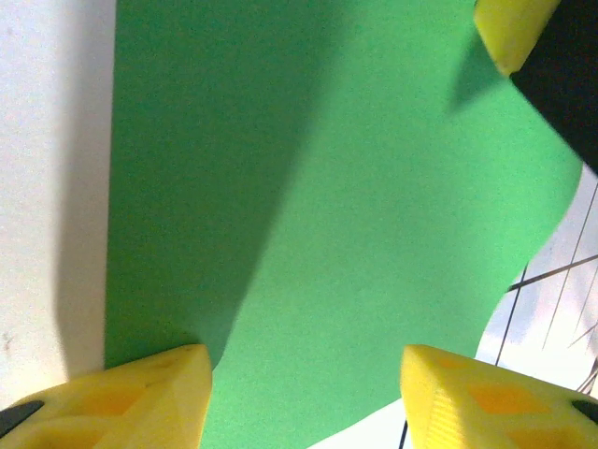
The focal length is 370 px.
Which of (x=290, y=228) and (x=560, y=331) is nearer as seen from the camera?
(x=290, y=228)

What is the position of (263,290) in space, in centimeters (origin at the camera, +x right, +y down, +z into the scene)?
(-0.9, 1.8, 10.5)

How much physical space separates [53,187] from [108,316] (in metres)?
0.029

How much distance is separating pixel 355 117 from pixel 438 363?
0.219ft

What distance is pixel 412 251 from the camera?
138 mm

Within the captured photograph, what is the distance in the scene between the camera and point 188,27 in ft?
0.233

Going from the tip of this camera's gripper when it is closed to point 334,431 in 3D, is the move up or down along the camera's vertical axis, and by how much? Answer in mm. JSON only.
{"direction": "down", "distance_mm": 47}

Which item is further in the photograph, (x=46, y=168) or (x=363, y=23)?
(x=363, y=23)

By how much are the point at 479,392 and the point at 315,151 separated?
2.65 inches

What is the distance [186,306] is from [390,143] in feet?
0.251

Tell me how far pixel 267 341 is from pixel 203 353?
0.090ft

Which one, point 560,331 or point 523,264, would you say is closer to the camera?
point 523,264

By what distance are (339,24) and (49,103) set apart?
0.066m

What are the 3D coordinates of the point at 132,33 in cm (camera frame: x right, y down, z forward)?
(-2.9, -3.4, 6.5)

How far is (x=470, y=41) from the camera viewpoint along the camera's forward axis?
0.393ft

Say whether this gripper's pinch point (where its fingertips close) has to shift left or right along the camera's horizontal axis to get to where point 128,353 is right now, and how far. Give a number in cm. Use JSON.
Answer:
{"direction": "left", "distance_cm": 3.9}

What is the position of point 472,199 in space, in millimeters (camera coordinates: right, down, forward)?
(71, -11, 149)

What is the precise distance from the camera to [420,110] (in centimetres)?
11.8

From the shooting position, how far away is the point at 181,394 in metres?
0.074

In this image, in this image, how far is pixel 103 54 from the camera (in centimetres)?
6.3

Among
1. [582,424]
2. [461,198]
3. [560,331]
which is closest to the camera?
[582,424]

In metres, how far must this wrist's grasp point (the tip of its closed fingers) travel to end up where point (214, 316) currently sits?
0.026

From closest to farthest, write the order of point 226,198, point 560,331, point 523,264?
point 226,198 < point 523,264 < point 560,331

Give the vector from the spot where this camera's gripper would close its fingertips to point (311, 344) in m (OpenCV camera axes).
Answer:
(0.003, 0.005, 0.029)

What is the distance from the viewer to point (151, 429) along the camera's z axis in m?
0.060

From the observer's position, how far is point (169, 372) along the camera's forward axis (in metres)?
0.074

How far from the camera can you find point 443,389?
0.068m
